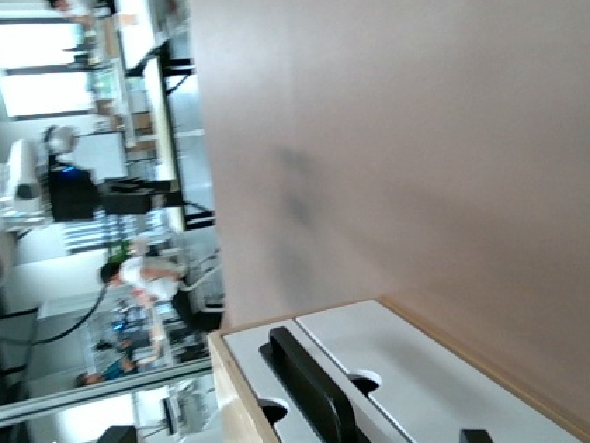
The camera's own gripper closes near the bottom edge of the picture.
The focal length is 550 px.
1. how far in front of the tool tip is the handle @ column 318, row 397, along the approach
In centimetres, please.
~23.9 centimetres.
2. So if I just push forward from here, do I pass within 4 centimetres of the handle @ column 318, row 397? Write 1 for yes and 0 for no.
0
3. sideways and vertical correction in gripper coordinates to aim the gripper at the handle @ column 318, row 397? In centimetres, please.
0.3 centimetres to the left; 8.6 centimetres down.
